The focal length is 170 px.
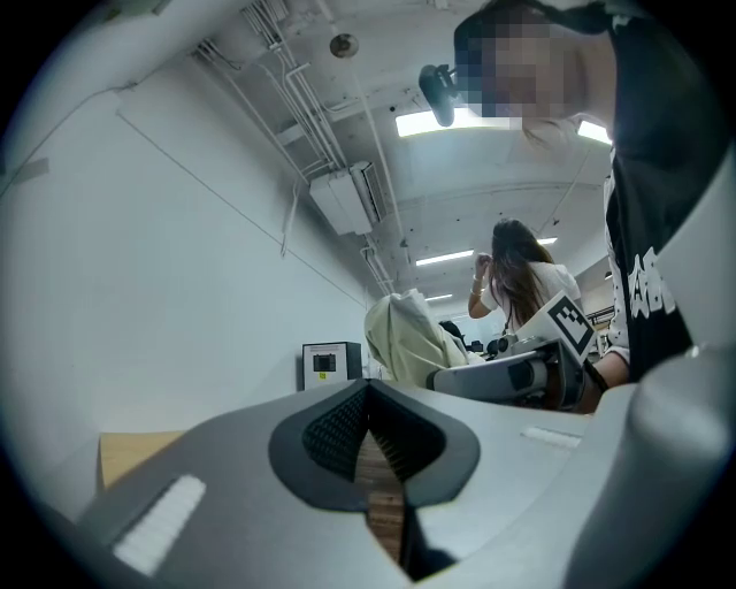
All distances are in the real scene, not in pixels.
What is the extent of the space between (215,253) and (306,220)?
138.0 centimetres

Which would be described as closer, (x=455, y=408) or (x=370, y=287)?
(x=455, y=408)

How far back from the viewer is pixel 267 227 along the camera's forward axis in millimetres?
1353

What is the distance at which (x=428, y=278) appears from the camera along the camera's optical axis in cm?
593.6

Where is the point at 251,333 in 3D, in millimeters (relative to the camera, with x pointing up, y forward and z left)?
(-268, 1039, 792)

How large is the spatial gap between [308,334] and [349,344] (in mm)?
583

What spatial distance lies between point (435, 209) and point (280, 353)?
3.573 meters

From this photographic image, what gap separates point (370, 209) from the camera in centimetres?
219.1

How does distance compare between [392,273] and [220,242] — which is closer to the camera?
[220,242]

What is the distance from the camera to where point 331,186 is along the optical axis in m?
1.759

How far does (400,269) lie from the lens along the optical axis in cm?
531.3

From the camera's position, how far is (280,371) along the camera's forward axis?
120.7 cm

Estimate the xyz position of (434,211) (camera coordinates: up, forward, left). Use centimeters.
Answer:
(169.4, 319.9, -136.6)

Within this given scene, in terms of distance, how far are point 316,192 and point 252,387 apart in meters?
2.004

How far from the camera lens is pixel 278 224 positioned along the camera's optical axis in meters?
1.513

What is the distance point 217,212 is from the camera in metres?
0.875

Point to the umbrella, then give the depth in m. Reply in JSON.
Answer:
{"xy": [403, 339], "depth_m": 0.161}

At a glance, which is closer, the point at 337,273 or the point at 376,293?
the point at 337,273
